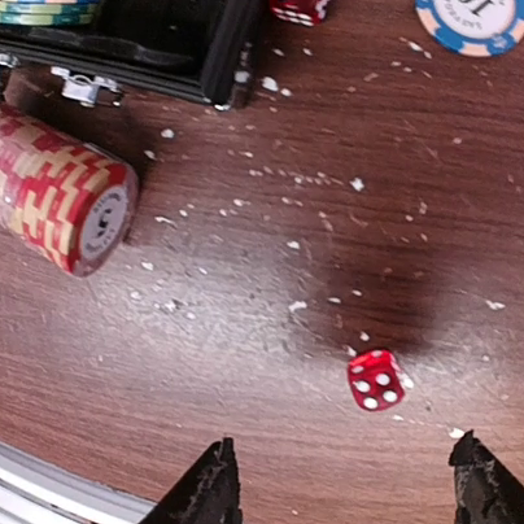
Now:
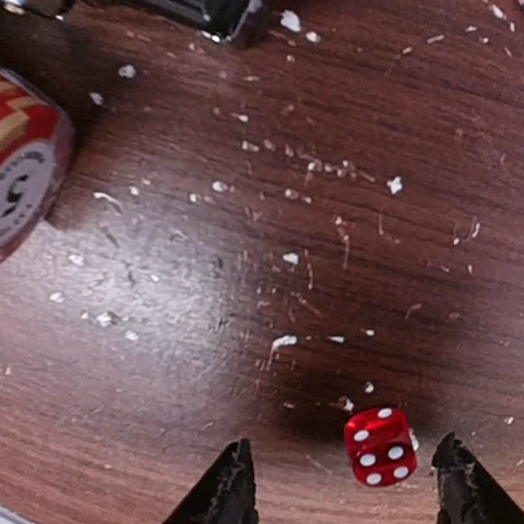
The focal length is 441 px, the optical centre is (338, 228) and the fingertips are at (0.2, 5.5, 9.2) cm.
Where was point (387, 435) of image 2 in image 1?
[375, 366]
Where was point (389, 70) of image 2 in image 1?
[341, 106]
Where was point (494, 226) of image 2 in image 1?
[437, 203]
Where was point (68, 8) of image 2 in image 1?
[121, 97]
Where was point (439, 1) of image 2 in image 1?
[369, 49]
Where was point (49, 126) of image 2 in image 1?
[122, 176]
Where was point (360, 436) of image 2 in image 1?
[357, 370]
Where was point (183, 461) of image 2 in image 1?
[236, 411]
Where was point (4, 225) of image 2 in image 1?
[97, 243]
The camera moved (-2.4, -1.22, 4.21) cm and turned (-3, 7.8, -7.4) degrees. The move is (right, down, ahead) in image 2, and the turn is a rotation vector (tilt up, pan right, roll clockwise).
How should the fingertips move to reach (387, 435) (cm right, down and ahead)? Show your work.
Same point in image 1: (375, 366)
Lens distortion: too large to triangulate
Depth by eye ≈ 9.8 cm
Right of the camera ≈ 1.2 cm
Down from the camera ≈ 5.0 cm
Offset = (right, down, depth) - fingertips = (1.2, 5.0, 9.8) - (0.2, 5.5, 9.2) = (1.0, -0.5, 0.6) cm
Between the fingers? maybe
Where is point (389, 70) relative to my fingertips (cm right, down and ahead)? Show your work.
Same point in image 1: (341, 106)
Lens distortion: small
Corrected for the turn = (341, 106) rotated by (3, -7.8, 7.4) degrees = (298, 77)
Disparity in x = 298 - 389 = -91 px
Pixels from centre = 298 - 338 = -40 px
Depth = (focal length × move right - pixels from centre × move ahead) / disparity = (441 × (-2.4) - (-40) × 4.21) / (-91) = (-1058.4 - (-168.4)) / (-91) = -890 / (-91) = 9.8 cm
Right of the camera ≈ 1.2 cm
Down from the camera ≈ -3.7 cm
Offset = (right, down, depth) - fingertips = (1.2, -3.7, 9.8) - (0.2, 5.5, 9.2) = (1.0, -9.2, 0.6) cm
Between the fingers? no
